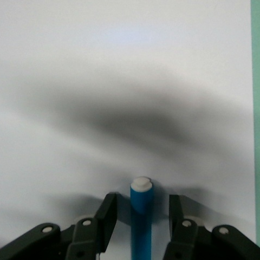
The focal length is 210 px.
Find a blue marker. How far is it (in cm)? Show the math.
Pixel: (141, 217)
Endpoints: (130, 218), (152, 218)
Span in pixels = 152 - 130 = 22 px
True span ≈ 1.5 cm
Distance from the camera = focal length × true span / span in pixels = 210 × 1.5 / 22 = 14.3 cm
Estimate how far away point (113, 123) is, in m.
0.149
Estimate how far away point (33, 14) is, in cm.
13.6
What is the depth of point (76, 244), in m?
0.094
